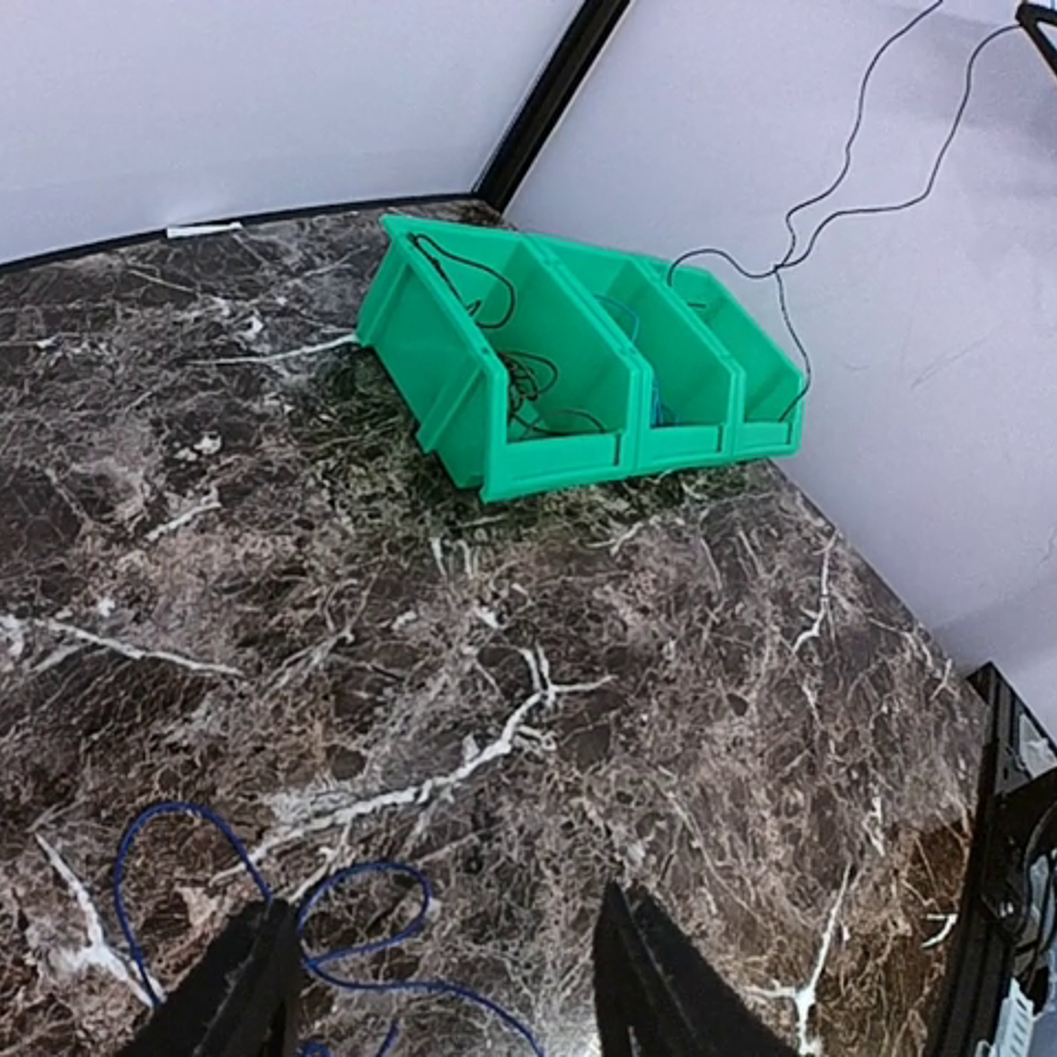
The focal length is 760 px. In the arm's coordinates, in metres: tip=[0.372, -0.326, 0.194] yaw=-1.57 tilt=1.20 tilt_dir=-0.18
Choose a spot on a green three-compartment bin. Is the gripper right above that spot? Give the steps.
Green three-compartment bin: pixel (560, 452)
Going straight down, the gripper lands at: (223, 1018)
Offset right in the image ~ 0.133 m
Offset up in the image ~ 0.288 m
Image right, in the arm's axes = (cos(yaw), sin(yaw)) = (cos(-1.57), sin(-1.57)) = (0.001, -1.000)
Image up, in the arm's axes = (-sin(yaw), cos(yaw)) = (1.000, 0.001)
Move = offset right * image right + offset up * image up = 0.133 * (0.001, -1.000) + 0.288 * (1.000, 0.001) = (0.288, -0.133) m
New position = tip + move = (0.372, -0.326) + (0.288, -0.133) = (0.660, -0.459) m
Distance to move = sqrt(0.288**2 + (-0.133)**2) = 0.317 m
Lined up (within 0.02 m)? 0.317 >= 0.02, so no
